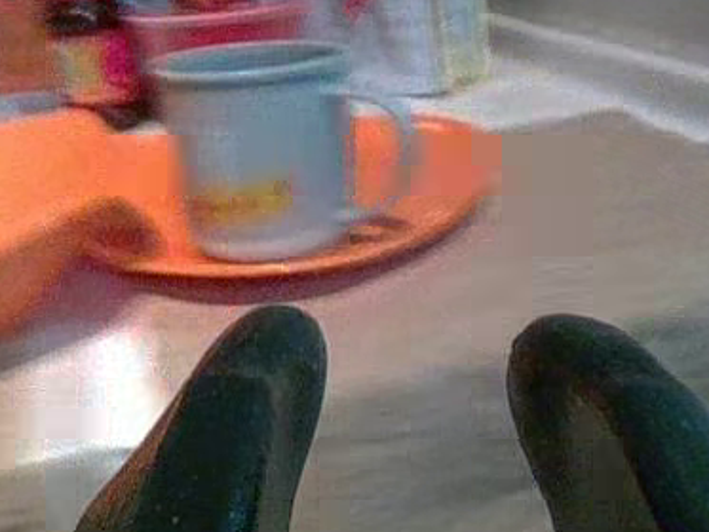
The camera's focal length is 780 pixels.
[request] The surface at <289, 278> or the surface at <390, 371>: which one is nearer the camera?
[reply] The closer one is the surface at <390, 371>.
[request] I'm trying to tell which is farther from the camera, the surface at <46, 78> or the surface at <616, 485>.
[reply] The more distant is the surface at <46, 78>.
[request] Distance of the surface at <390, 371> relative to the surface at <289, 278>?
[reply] 0.083 m or so.
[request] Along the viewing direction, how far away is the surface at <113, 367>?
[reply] About 0.294 m.
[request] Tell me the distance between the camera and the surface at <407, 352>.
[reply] It's roughly 0.299 m from the lens.
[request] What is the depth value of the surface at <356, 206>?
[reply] Close to 0.365 m.
